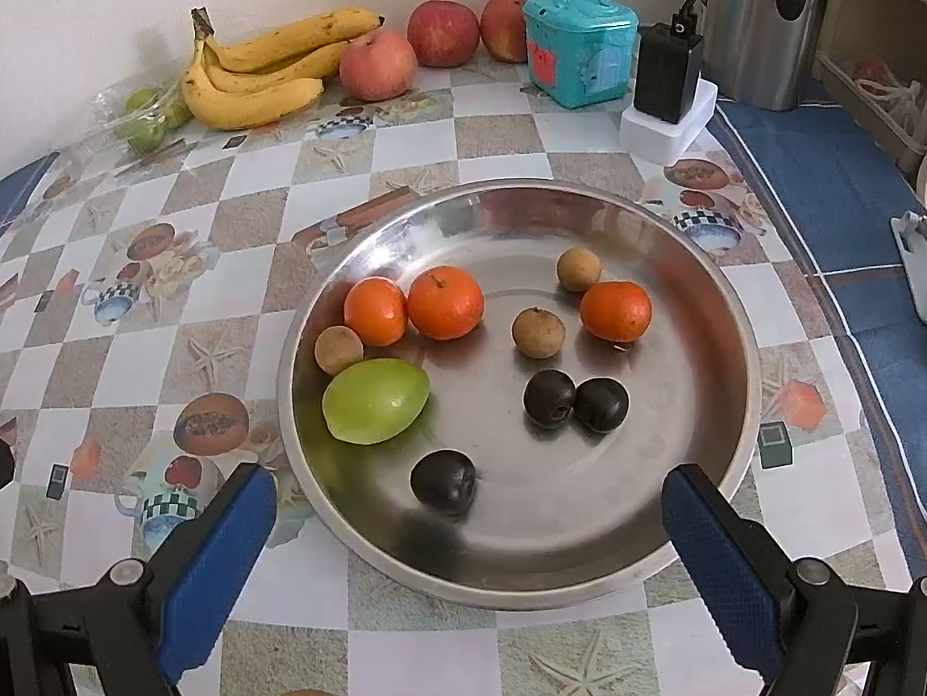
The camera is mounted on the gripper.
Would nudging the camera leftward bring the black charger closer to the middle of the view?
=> No
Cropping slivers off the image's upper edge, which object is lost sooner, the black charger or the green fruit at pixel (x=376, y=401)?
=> The black charger
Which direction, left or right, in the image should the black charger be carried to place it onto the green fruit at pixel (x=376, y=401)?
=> Left
